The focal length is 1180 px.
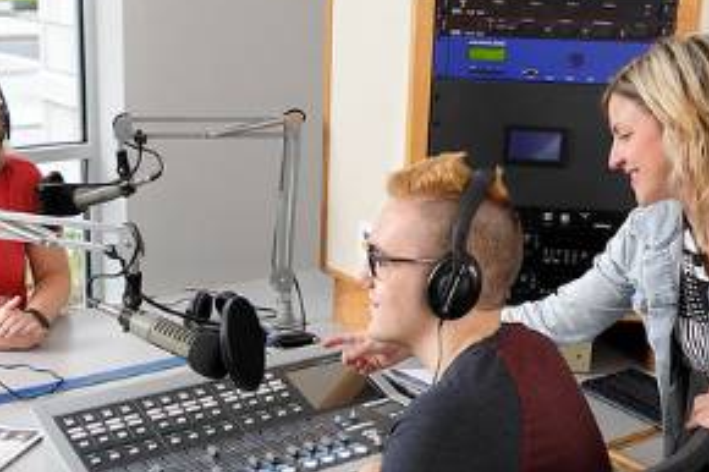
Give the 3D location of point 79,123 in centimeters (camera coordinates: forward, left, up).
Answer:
(396, 93, 38)

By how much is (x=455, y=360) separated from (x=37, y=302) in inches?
55.1

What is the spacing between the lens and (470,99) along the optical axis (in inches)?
102

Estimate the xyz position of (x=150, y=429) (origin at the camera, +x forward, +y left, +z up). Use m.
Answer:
(1.86, 0.33, -0.31)

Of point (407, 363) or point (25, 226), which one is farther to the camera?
point (407, 363)

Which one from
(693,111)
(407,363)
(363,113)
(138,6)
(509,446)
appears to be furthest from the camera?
(138,6)

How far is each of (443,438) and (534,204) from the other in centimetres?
132

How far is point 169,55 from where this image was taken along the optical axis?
3.78 m

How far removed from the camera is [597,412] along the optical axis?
2219mm

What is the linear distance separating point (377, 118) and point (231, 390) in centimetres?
92

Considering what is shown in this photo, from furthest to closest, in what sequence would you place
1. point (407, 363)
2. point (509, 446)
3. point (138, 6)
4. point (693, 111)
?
1. point (138, 6)
2. point (407, 363)
3. point (693, 111)
4. point (509, 446)

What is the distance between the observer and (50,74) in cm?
398

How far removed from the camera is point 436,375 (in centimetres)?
150

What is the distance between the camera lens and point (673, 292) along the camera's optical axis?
1918mm

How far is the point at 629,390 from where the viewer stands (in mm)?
2317

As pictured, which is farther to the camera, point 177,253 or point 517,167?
point 177,253

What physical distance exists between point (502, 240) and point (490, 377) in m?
0.21

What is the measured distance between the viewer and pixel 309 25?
406cm

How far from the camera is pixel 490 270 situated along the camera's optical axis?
1.50 m

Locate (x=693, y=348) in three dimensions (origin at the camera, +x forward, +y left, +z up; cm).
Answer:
(192, -54, -18)

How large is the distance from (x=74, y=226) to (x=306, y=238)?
247cm

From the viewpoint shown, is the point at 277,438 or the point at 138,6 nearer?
the point at 277,438

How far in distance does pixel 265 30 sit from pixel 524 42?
1585mm
